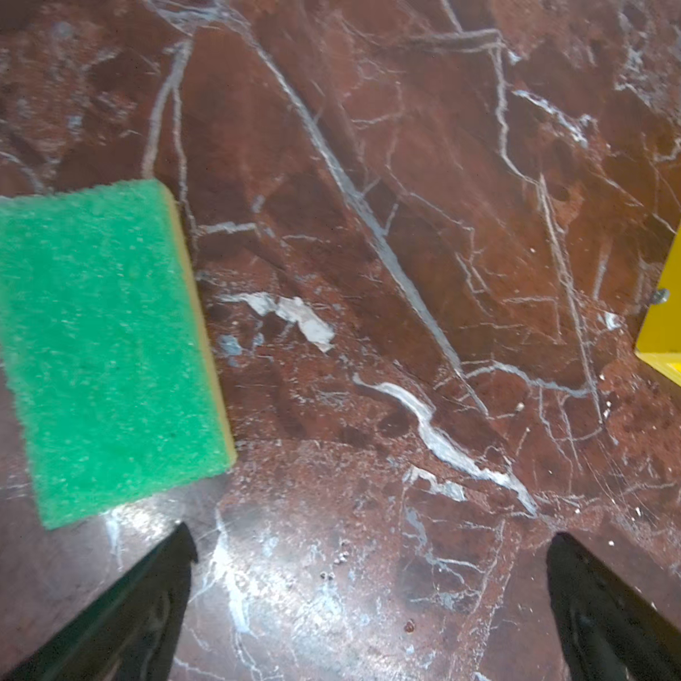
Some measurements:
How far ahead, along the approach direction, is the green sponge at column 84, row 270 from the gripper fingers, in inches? 3.3
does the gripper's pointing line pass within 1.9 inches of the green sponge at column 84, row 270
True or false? False.
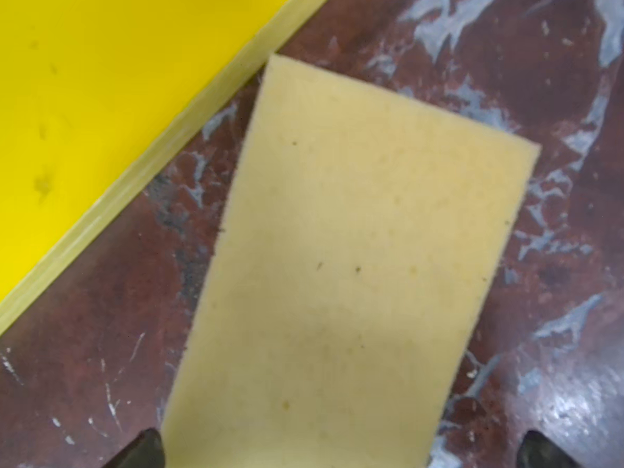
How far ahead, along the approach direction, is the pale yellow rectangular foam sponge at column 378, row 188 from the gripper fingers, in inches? 0.8
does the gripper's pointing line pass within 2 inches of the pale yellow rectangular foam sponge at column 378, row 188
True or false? False.
